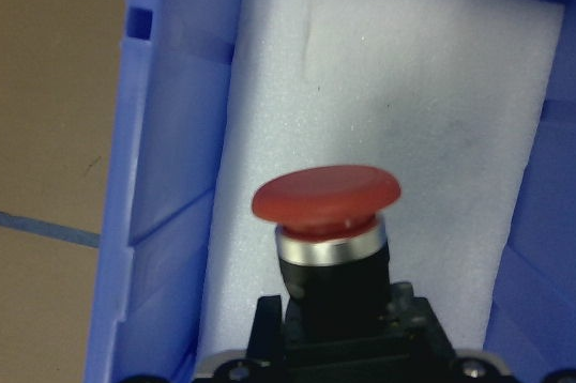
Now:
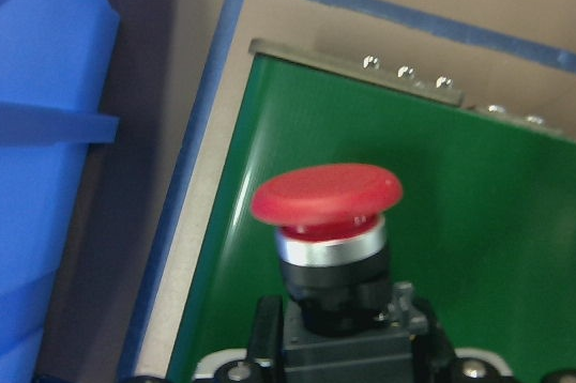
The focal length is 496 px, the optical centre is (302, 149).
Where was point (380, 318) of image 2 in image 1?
moved
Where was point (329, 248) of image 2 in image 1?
moved
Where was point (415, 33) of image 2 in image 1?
out of view
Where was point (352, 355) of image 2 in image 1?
moved
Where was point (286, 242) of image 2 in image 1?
moved
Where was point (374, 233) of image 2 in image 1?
moved
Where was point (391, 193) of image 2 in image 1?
moved
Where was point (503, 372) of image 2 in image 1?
on the gripper
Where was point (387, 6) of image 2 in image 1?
out of view
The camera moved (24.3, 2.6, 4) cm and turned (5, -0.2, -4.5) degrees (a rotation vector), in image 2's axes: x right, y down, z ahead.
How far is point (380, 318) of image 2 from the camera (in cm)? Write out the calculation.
In image 1: it moved, so can't triangulate
Estimated depth ≈ 13.5 cm
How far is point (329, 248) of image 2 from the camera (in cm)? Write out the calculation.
In image 1: it moved, so can't triangulate
Estimated depth ≈ 13.2 cm
